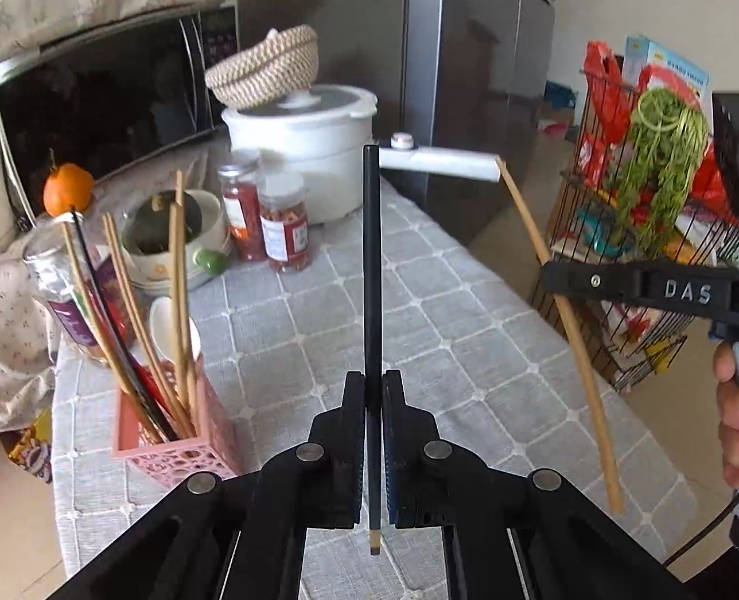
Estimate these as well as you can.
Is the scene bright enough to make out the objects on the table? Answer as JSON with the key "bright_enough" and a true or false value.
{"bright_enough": true}
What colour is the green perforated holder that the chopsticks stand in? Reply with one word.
Pink
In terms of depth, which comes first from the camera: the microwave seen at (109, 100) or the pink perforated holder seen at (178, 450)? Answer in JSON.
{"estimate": "pink perforated holder"}
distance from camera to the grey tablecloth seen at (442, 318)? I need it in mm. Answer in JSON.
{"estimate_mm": 410}
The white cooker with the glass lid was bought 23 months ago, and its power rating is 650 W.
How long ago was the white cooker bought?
The white cooker was bought 23 months ago.
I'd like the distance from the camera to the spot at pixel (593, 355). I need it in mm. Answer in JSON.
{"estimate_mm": 536}
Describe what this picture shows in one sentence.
A black two-fingered gripper holds a dark stick upright over a cloth-covered table with a holder of chopsticks, jars and a white cooker, while another gripper on the right holds a wooden stick.
